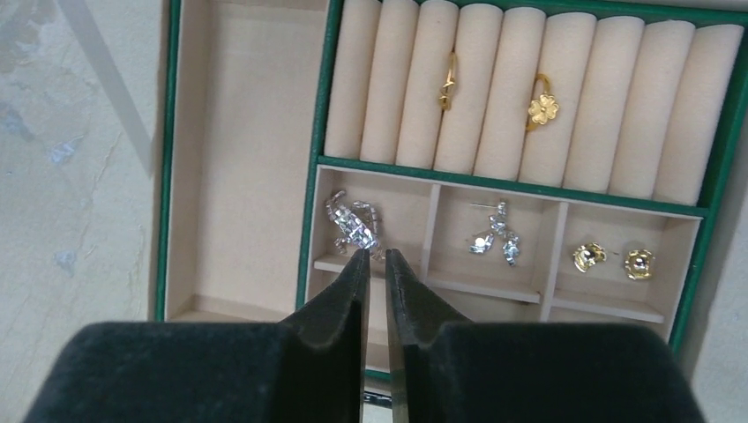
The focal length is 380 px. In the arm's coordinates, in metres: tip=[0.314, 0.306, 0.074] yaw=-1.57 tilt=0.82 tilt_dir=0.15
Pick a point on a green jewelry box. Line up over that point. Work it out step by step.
Green jewelry box: at (243, 207)
Where the gripper would land: (384, 248)
Gap right in the picture ≈ -0.066 m
Gap up in the picture ≈ 0.017 m
Picture right, in the arm's axes = (cos(yaw), sin(yaw)) = (cos(-1.57), sin(-1.57)) = (0.001, -1.000)
Picture up, in the arm's axes = (-sin(yaw), cos(yaw)) = (1.000, 0.001)
Move = gap right * picture right + gap up * picture up = -0.066 * (0.001, -1.000) + 0.017 * (1.000, 0.001) = (0.017, 0.066) m
New position = tip + move = (0.314, 0.306) + (0.017, 0.066) = (0.331, 0.372) m
Length of the move = sqrt(0.017^2 + 0.066^2) = 0.068 m
Lined up already (within 0.02 m)? 0.068 >= 0.02, so no
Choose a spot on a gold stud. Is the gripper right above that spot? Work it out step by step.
Gold stud: at (590, 255)
Where the gripper would land: (384, 248)
Gap right in the picture ≈ 0.085 m
Gap up in the picture ≈ 0.000 m
Picture right, in the arm's axes = (cos(yaw), sin(yaw)) = (cos(-1.57), sin(-1.57)) = (0.001, -1.000)
Picture up, in the arm's axes = (-sin(yaw), cos(yaw)) = (1.000, 0.001)
Move = gap right * picture right + gap up * picture up = 0.085 * (0.001, -1.000) + 0.000 * (1.000, 0.001) = (0.000, -0.085) m
New position = tip + move = (0.314, 0.306) + (0.000, -0.085) = (0.314, 0.221) m
Length of the move = sqrt(0.000^2 + (-0.085)^2) = 0.085 m
Lined up (within 0.02 m)? 0.085 >= 0.02, so no
